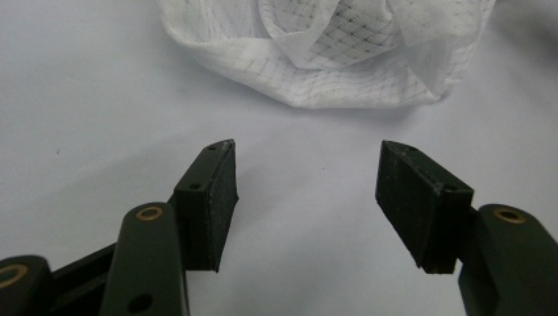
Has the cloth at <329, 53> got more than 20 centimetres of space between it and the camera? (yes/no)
No
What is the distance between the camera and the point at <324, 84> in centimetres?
15.5 centimetres
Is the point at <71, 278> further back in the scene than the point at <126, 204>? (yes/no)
No
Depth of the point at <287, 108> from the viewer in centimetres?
15.6 centimetres
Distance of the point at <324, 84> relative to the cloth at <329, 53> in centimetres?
1.8 centimetres
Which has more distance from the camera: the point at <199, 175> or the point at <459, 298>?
The point at <459, 298>
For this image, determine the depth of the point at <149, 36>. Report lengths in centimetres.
14.5 centimetres
